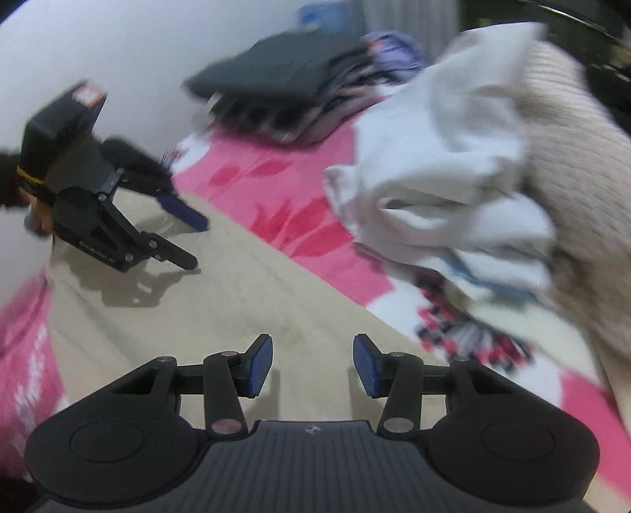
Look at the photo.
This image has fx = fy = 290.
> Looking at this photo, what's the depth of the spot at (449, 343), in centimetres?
approx. 18.2 cm
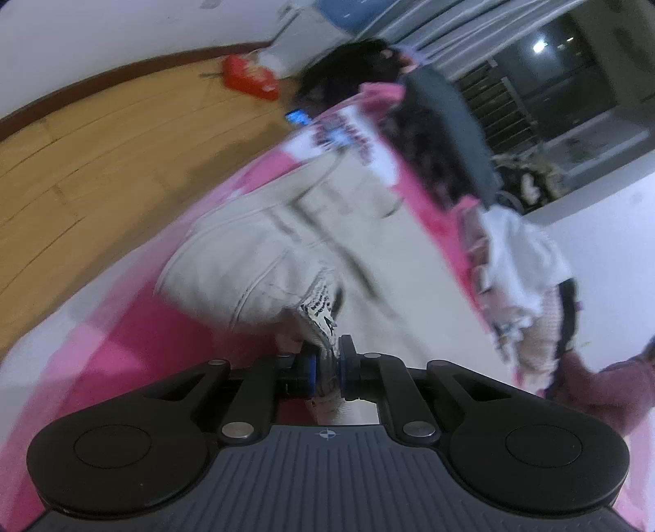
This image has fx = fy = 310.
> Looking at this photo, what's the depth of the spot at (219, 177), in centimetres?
approx. 84.9 cm
